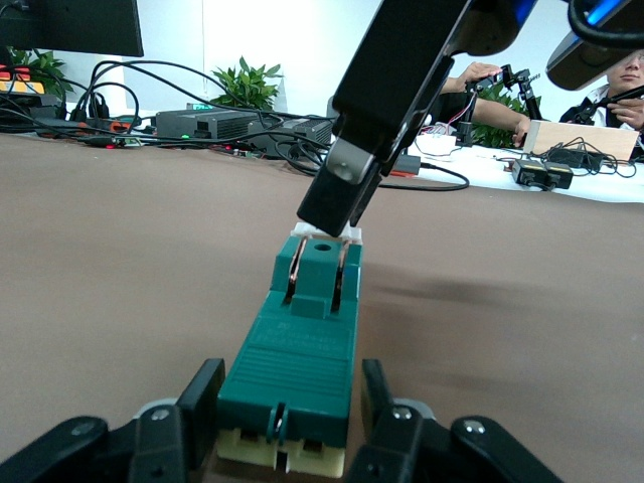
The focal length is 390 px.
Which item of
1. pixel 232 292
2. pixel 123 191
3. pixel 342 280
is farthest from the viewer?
pixel 123 191

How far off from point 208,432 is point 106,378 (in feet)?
0.211

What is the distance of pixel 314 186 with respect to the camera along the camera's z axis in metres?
0.169

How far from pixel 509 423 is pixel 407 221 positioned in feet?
0.866

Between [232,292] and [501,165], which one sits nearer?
[232,292]

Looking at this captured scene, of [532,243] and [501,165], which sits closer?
[532,243]

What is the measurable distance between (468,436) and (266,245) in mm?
240

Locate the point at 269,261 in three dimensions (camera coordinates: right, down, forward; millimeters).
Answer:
(-42, 11, 294)

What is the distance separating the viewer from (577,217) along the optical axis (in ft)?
1.585

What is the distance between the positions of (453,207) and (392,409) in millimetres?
395

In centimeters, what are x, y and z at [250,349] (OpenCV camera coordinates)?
(-2.8, 3.9, 14.8)

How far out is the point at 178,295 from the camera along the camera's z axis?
23.7 centimetres

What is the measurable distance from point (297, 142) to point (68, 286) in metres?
0.457

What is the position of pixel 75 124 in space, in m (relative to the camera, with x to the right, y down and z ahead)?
(-0.445, -0.218, 0.691)

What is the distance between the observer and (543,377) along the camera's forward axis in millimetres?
195

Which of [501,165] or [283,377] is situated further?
[501,165]

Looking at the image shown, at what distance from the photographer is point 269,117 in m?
0.779

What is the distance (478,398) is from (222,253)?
20.2 centimetres

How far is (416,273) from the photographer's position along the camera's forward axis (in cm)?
29.5

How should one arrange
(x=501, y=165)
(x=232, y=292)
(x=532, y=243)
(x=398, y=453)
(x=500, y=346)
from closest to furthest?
(x=398, y=453), (x=500, y=346), (x=232, y=292), (x=532, y=243), (x=501, y=165)

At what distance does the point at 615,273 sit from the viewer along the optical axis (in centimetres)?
32.8

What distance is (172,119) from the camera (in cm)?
71.2

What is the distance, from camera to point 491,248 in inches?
14.17
